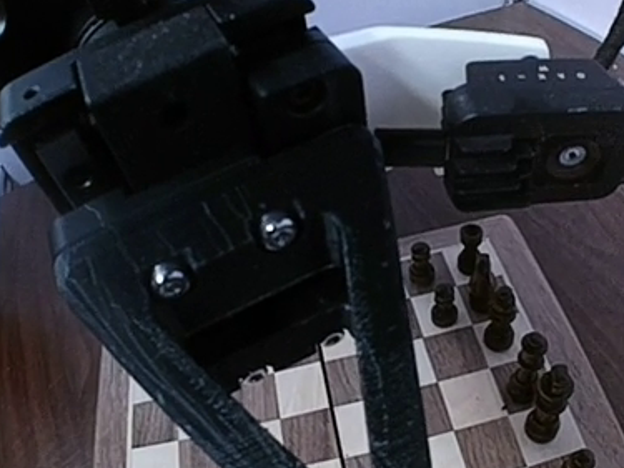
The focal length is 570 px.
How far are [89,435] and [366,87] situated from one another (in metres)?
0.307

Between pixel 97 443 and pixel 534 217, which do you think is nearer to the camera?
pixel 97 443

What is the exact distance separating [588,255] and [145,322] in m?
0.348

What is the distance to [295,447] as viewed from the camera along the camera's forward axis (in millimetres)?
279

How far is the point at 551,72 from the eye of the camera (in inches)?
4.97

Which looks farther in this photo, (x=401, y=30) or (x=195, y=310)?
(x=401, y=30)

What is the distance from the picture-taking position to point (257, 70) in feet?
0.327

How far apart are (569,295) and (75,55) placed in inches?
13.12

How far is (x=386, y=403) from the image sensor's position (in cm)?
8.7

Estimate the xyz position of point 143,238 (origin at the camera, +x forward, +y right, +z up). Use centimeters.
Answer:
(9.7, -3.0, -0.1)

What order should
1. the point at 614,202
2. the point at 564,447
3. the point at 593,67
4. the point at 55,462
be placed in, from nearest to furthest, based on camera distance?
the point at 593,67, the point at 564,447, the point at 55,462, the point at 614,202

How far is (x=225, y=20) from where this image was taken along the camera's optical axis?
0.096 metres

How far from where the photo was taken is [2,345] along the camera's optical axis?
16.08 inches

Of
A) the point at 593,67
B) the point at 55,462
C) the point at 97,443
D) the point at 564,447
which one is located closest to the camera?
the point at 593,67

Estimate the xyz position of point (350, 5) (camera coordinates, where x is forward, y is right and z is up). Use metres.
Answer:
(0.669, 0.046, 0.286)

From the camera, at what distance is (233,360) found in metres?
0.118

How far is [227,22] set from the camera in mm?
96

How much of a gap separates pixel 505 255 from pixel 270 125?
0.918ft

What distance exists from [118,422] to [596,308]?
12.09 inches

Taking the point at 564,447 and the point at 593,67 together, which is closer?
the point at 593,67

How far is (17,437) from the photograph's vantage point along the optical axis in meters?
0.343

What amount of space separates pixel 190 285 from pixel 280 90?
3.7 cm

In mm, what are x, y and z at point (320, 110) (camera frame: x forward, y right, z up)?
(102, 1, 23)
